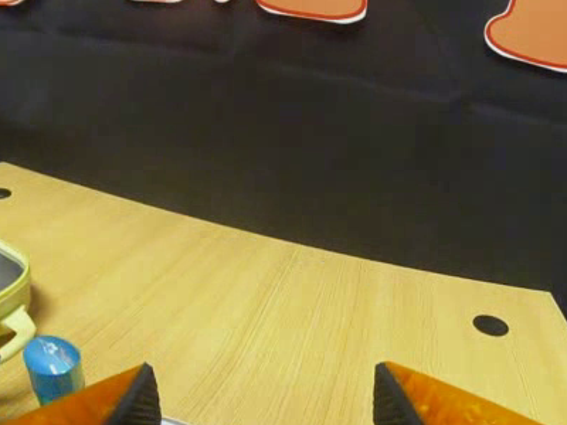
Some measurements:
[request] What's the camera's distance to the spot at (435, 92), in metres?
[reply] 0.521
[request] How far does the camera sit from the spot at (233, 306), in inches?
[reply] 20.7
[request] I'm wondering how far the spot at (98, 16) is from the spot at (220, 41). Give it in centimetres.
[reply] 21.2
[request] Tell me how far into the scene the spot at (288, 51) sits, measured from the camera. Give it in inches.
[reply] 21.5
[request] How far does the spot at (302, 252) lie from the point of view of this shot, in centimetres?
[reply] 66.7
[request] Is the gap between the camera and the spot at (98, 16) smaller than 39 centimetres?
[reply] no
